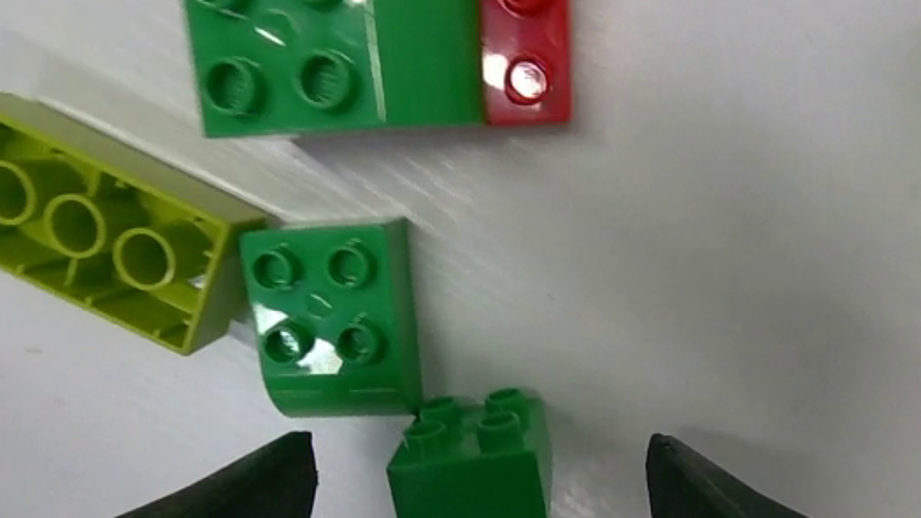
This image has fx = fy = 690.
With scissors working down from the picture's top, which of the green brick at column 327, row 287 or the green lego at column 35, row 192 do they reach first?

the green lego

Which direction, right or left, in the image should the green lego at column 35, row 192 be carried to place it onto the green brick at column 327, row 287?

right

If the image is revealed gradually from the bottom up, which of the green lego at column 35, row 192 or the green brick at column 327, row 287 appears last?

the green lego

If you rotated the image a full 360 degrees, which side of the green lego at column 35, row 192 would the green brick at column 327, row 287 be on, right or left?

right

